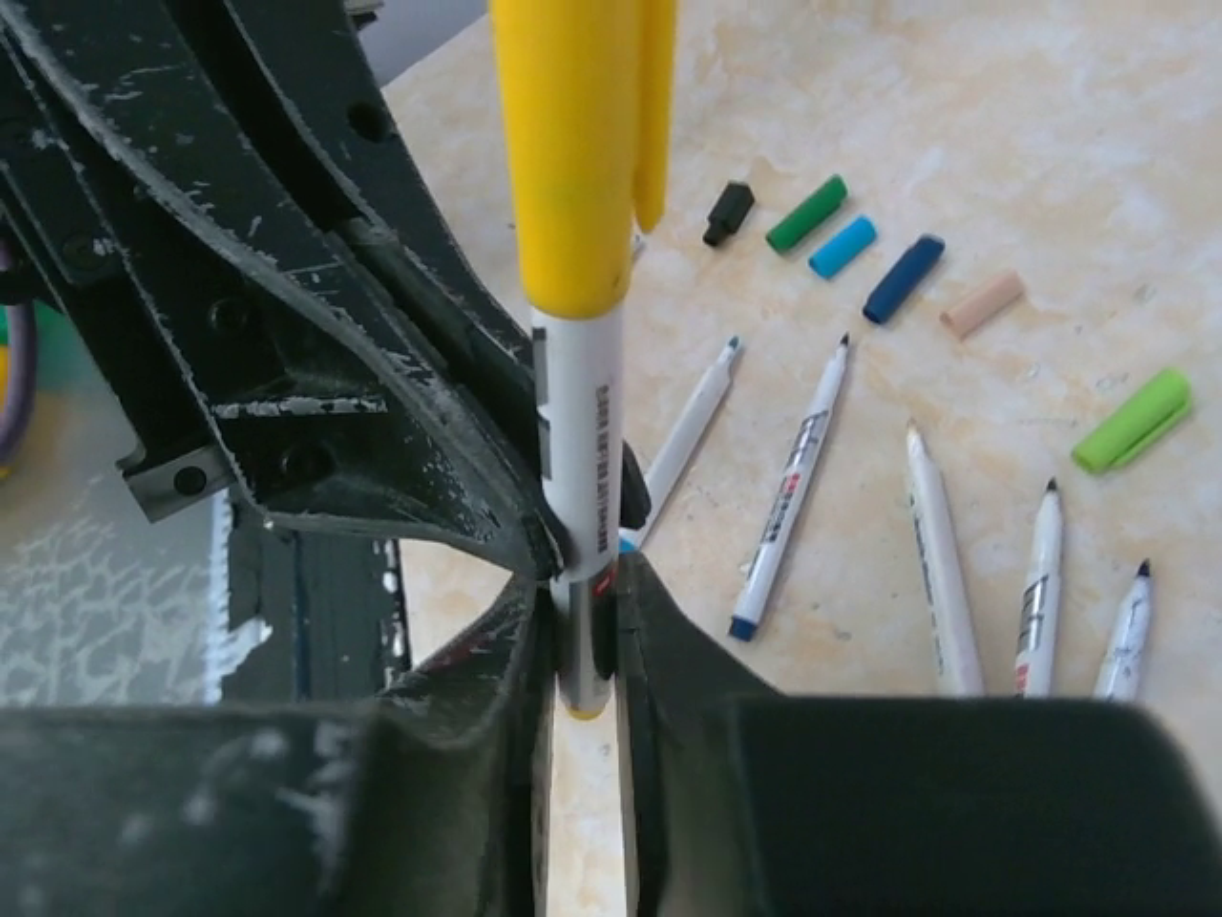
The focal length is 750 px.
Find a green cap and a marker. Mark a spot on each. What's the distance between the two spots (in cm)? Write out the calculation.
Green cap: pixel (1159, 402), depth ≈ 24.6 cm
Marker: pixel (812, 434), depth ≈ 30.0 cm
Gap across the image ≈ 10.2 cm
Depth gap = 30.0 - 24.6 = 5.4 cm
Distance = √(gap across the image² + depth gap²) = √(10.2² + 5.4²) = 11.5 cm
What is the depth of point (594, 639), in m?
0.119
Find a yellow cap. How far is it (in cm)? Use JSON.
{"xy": [583, 67], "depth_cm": 5.7}
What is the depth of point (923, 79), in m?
0.361
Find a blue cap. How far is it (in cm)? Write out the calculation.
Pixel: (860, 234)
Edges: (816, 270), (872, 224)
Apparent span = √((872 - 816)² + (270 - 224)²) = 72 px
Real span ≈ 3.1 cm
Distance = focal length × real span / apparent span = 750 × 3.1 / 72 = 32.3 cm
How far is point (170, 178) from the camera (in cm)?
10.7
